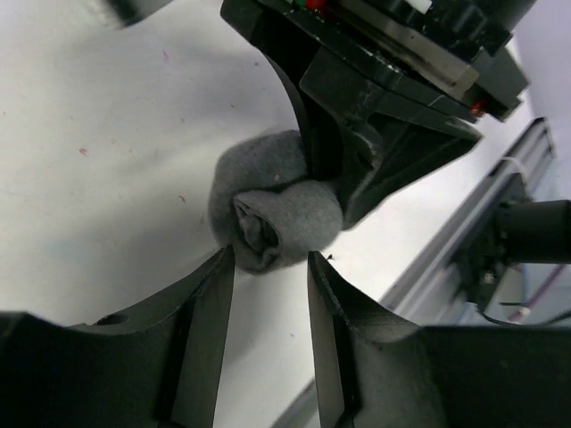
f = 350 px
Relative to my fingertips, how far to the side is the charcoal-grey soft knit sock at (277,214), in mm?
From here, 3 mm to the right.

